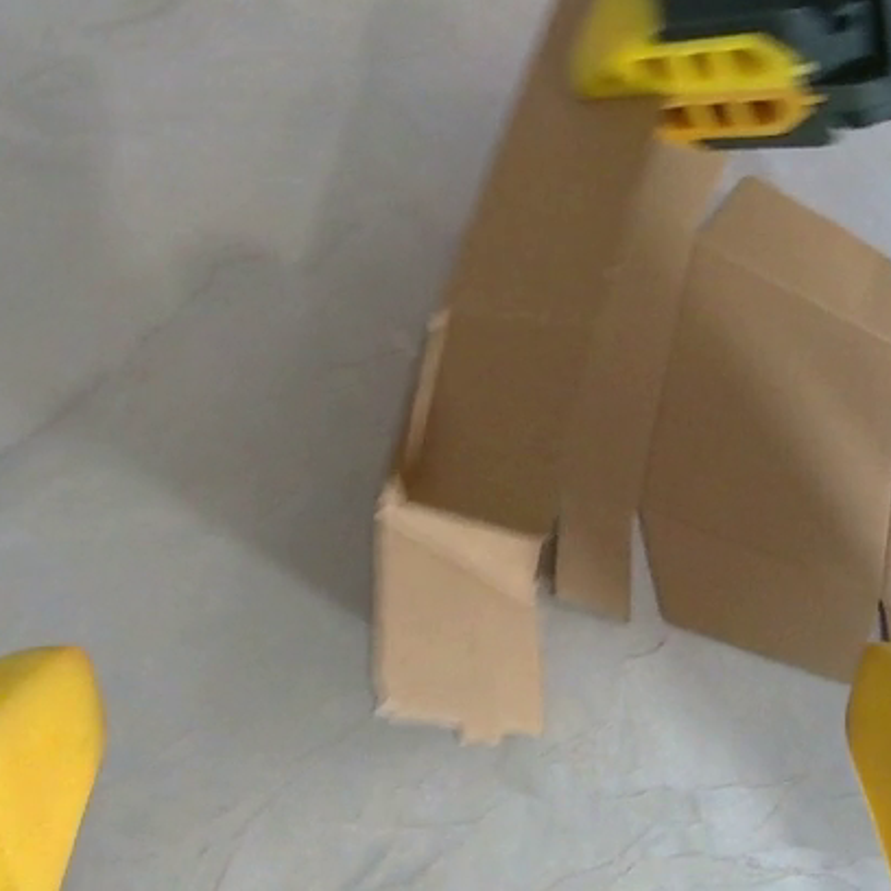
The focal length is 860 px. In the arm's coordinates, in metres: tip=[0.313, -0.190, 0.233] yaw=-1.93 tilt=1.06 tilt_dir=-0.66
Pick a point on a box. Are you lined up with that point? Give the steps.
Box: at (763, 457)
Going straight down, the gripper lands at: (140, 804)
Error right in the image ≈ 0.276 m
Error up in the image ≈ 0.166 m
Image right, in the arm's axes = (cos(yaw), sin(yaw)) = (cos(-1.93), sin(-1.93)) = (-0.352, -0.936)
Image up, in the arm's axes = (-sin(yaw), cos(yaw)) = (0.936, -0.352)
Move = error right · image right + error up · image up = 0.276 · (-0.352, -0.936) + 0.166 · (0.936, -0.352) = (0.058, -0.317) m
Target = tip + move = (0.313, -0.190) + (0.058, -0.317) = (0.371, -0.507) m
Length of the move = √(0.058² + (-0.317)²) = 0.322 m
Lined up (within 0.02 m)? 0.322 ≥ 0.02, so no
